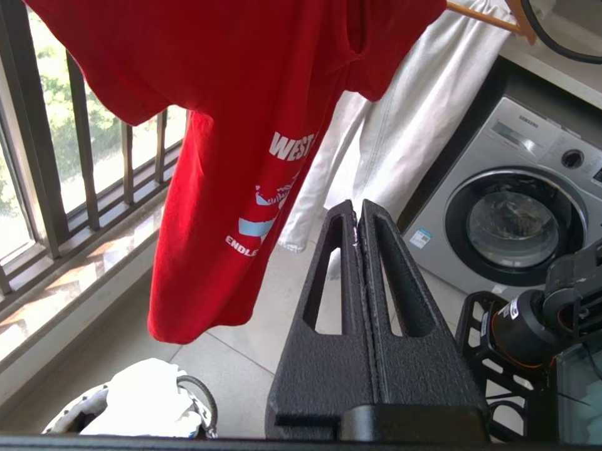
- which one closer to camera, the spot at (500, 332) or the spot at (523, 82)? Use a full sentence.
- Of the two, the spot at (500, 332) and the spot at (523, 82), the one nearest the camera is the spot at (500, 332).
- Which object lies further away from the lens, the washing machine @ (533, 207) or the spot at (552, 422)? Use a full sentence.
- Looking at the washing machine @ (533, 207) and the spot at (552, 422), the one further back is the washing machine @ (533, 207).
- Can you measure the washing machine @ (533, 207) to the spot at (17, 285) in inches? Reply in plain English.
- Straight-line distance, the washing machine @ (533, 207) to the spot at (17, 285): 61.2 in.
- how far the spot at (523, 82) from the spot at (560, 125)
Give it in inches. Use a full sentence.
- The straight-line distance between the spot at (523, 82) and the spot at (560, 125) is 8.3 in.
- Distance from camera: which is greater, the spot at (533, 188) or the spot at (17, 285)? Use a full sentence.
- Comparing the spot at (17, 285) and the spot at (533, 188), the more distant object is the spot at (533, 188).
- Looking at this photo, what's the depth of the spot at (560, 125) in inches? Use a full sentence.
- From the lens, the spot at (560, 125) is about 46.0 in away.
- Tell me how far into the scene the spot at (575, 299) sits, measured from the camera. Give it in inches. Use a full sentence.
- The depth of the spot at (575, 299) is 17.5 in.
